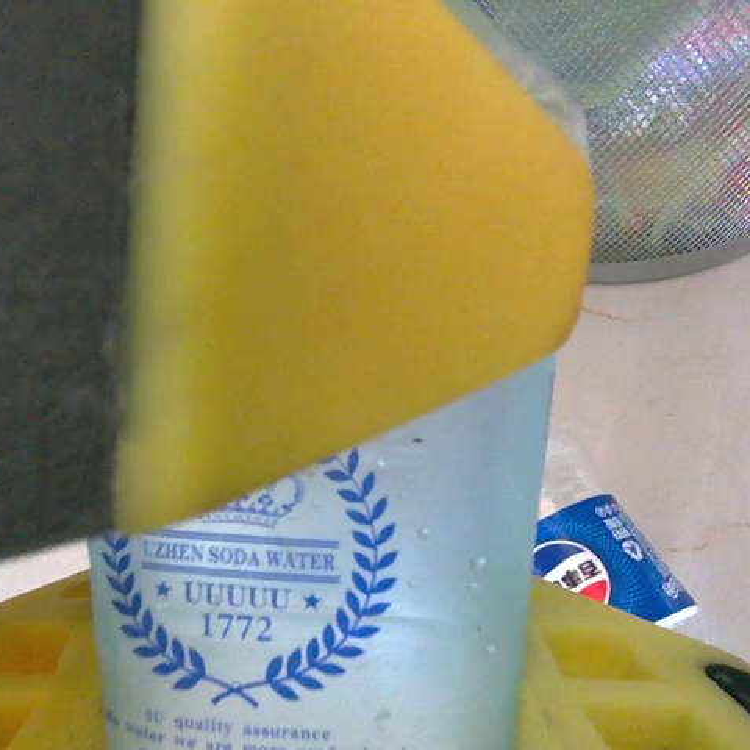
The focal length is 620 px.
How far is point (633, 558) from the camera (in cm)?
19.4
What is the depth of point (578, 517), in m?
0.202
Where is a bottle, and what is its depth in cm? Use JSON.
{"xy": [325, 625], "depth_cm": 5.2}
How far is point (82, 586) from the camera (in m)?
0.082
